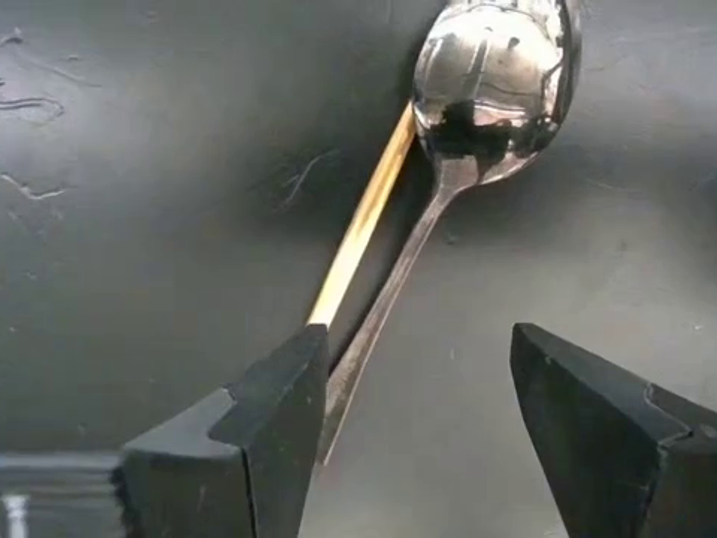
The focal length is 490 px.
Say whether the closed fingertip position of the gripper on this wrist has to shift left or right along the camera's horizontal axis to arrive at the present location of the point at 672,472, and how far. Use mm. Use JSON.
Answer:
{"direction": "right", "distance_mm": 22}

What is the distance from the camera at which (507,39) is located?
107mm

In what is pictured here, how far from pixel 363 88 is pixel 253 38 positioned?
0.030m

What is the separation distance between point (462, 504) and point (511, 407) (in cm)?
4.4

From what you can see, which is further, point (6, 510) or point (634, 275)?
point (634, 275)

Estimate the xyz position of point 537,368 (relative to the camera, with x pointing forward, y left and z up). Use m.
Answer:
(0.092, -0.034, -0.019)

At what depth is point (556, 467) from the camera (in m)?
0.086

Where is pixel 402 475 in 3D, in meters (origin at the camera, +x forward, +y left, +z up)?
(0.168, -0.016, -0.072)

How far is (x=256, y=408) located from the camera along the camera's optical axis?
6.8 centimetres

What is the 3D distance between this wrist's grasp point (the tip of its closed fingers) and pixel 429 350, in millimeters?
42

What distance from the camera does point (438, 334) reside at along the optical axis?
0.147m

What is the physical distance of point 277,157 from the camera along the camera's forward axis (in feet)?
0.436

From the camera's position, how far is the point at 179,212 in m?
0.141

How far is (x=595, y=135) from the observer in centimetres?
12.2

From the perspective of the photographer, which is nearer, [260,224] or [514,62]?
[514,62]

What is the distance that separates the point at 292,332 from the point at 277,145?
5.6 cm

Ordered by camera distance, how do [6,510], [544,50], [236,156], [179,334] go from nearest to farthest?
[6,510]
[544,50]
[236,156]
[179,334]

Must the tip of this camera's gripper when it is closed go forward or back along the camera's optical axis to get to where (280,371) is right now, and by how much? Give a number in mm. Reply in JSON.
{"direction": "back", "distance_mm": 28}

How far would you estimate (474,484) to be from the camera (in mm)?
167

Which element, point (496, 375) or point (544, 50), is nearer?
point (544, 50)

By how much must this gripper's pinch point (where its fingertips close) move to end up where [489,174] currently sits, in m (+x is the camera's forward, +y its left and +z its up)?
(0.010, -0.016, 0.041)

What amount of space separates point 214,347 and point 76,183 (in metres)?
0.062

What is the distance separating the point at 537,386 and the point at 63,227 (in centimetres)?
13.7

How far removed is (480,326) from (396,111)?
0.220 ft

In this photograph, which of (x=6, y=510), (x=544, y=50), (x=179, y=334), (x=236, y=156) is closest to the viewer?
(x=6, y=510)

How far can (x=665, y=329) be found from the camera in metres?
0.140

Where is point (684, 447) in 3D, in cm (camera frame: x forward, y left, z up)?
(5.7, -4.0, -2.2)
